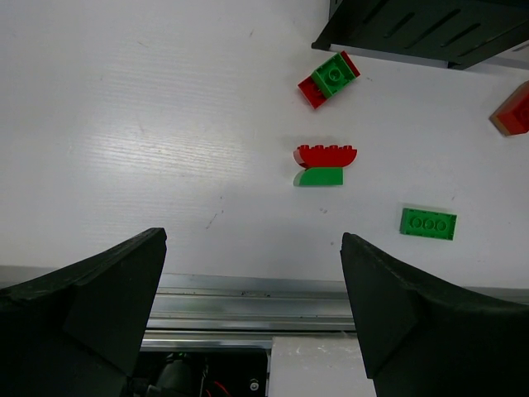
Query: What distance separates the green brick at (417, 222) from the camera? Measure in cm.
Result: 38.3 centimetres.
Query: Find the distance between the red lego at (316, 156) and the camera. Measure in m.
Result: Maybe 0.341 metres.
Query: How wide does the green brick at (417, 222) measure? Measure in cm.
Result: Best guess: 3.1 centimetres.
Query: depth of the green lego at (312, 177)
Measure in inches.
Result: Its depth is about 13.5 inches.
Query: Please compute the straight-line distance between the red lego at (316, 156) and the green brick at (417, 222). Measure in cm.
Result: approx 15.2 centimetres
